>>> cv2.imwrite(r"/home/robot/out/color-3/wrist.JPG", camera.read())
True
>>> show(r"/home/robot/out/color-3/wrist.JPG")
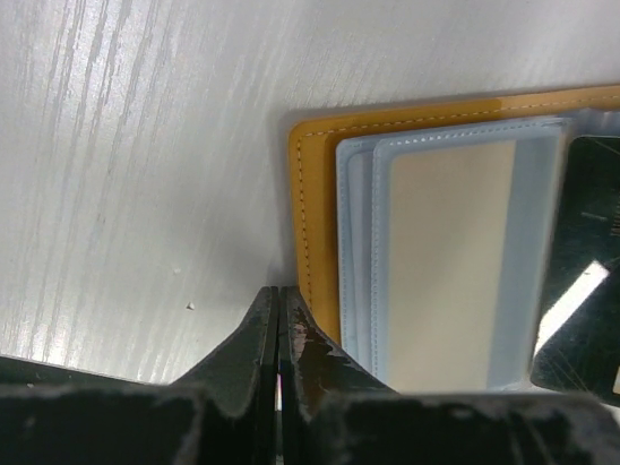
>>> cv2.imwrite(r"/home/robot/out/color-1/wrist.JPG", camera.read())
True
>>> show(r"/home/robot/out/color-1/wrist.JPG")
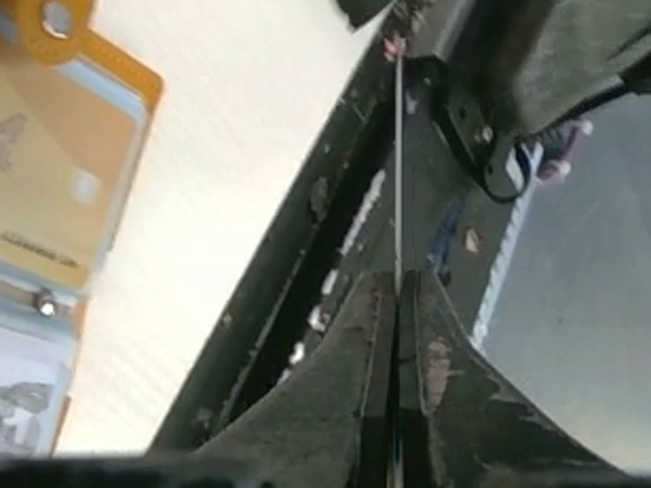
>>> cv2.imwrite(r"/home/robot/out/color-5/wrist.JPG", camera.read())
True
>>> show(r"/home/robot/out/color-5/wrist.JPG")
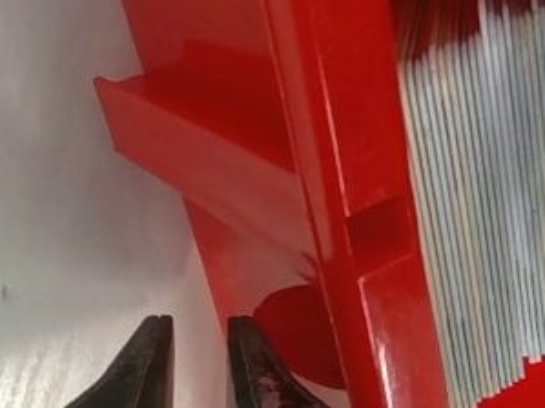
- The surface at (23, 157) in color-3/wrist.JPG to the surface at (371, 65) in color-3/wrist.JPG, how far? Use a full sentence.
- The estimated distance from the surface at (371, 65) in color-3/wrist.JPG to the surface at (23, 157) in color-3/wrist.JPG is 0.092 meters.
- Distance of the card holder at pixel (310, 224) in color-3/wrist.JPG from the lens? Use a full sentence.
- From where the picture was taken, the card holder at pixel (310, 224) in color-3/wrist.JPG is about 0.140 meters away.
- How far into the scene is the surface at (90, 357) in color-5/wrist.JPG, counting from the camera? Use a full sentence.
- The camera is separated from the surface at (90, 357) in color-5/wrist.JPG by 0.153 meters.
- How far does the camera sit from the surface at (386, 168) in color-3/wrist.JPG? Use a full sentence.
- The surface at (386, 168) in color-3/wrist.JPG sits 0.135 meters from the camera.
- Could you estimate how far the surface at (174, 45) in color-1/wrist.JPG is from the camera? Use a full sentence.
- The distance from the camera to the surface at (174, 45) in color-1/wrist.JPG is 0.305 meters.
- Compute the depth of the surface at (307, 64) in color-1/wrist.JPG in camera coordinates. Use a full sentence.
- Looking through the camera, the surface at (307, 64) in color-1/wrist.JPG is about 0.365 meters away.
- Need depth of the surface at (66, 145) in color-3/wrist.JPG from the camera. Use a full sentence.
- The camera's distance to the surface at (66, 145) in color-3/wrist.JPG comes out to 0.122 meters.
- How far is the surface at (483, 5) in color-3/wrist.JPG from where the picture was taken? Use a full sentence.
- From the lens, the surface at (483, 5) in color-3/wrist.JPG is about 0.125 meters away.
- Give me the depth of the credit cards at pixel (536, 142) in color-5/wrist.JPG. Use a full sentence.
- The credit cards at pixel (536, 142) in color-5/wrist.JPG has a depth from the camera of 0.106 meters.
